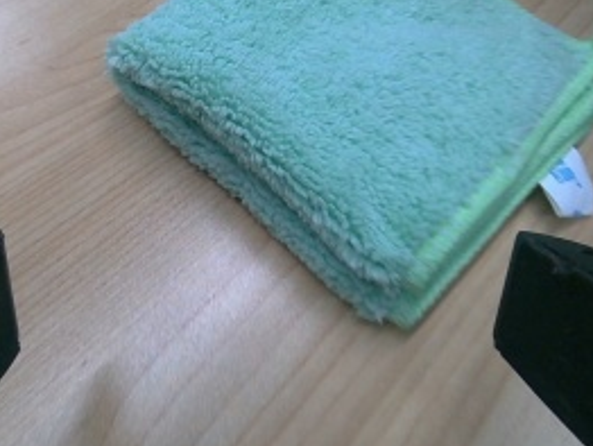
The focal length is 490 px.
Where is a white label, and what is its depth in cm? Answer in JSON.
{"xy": [569, 186], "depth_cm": 15.1}
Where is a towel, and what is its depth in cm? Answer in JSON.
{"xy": [379, 105], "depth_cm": 14.5}
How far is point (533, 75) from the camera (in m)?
0.157
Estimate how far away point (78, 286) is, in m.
0.143
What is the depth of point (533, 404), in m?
0.131
